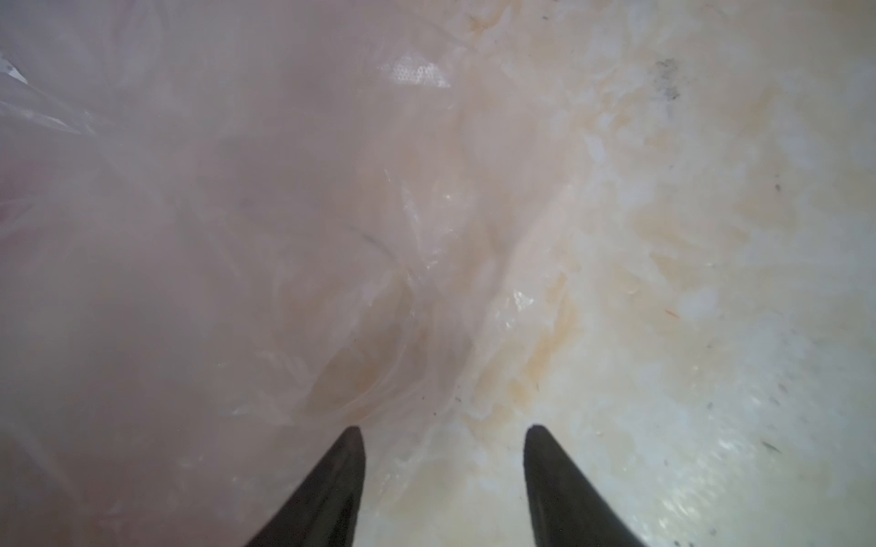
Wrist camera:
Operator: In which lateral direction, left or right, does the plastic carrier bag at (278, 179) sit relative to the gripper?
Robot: left
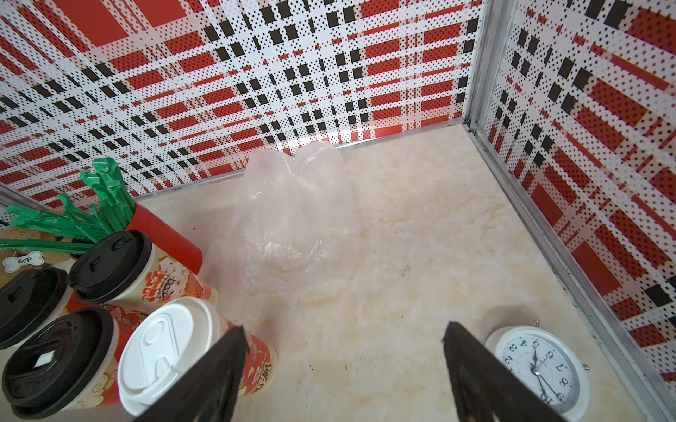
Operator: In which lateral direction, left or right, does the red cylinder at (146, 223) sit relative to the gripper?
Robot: left
